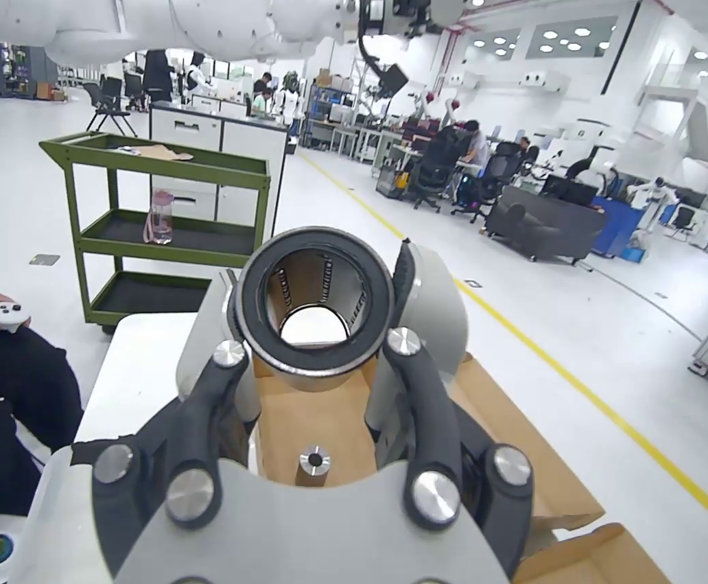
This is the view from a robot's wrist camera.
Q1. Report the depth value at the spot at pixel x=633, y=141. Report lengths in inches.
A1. 165.8

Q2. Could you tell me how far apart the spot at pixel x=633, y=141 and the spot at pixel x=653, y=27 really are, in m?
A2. 1.483

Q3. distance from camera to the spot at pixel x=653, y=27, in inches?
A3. 151.5

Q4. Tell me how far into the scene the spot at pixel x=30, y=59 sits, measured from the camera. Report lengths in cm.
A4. 394.1

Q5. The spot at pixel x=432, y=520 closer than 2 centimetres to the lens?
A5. no

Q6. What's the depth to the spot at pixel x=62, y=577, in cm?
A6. 28.5

